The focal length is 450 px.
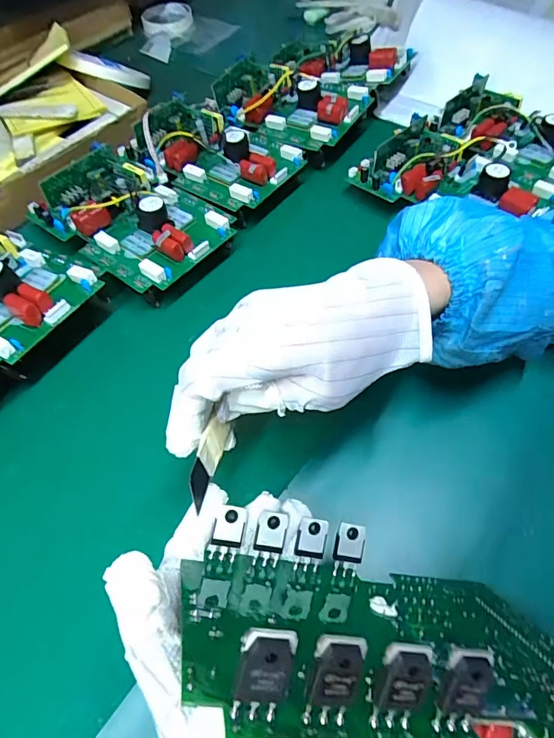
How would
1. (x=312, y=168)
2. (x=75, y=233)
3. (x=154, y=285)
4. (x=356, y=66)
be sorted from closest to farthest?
1. (x=154, y=285)
2. (x=75, y=233)
3. (x=312, y=168)
4. (x=356, y=66)

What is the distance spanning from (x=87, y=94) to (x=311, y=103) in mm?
262

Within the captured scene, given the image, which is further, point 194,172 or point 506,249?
point 194,172

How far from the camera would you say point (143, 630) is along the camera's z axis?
0.533 feet

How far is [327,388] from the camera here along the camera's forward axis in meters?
0.227

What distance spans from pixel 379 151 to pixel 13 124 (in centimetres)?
39.8

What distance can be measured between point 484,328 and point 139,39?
75.4 cm

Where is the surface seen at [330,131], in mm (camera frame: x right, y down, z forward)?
(56, -247, 466)

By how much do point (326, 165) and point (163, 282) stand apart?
9.60 inches

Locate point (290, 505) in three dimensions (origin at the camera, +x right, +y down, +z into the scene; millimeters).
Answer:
(8, 74, 247)

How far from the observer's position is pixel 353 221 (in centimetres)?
47.2

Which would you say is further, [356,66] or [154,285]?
[356,66]

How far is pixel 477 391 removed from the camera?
0.337 m

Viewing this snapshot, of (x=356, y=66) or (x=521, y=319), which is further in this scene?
(x=356, y=66)

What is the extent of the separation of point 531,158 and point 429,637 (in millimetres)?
463

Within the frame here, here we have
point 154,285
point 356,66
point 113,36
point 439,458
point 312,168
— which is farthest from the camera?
point 113,36

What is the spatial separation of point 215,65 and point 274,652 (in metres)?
0.774

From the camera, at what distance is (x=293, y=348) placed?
0.711ft

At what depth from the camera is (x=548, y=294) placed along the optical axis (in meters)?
0.281

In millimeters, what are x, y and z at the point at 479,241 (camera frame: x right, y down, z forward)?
(119, -75, 263)

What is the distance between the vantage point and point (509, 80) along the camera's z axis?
25.81 inches

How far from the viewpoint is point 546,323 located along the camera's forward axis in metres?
0.288

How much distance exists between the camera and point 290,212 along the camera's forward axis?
47.3cm
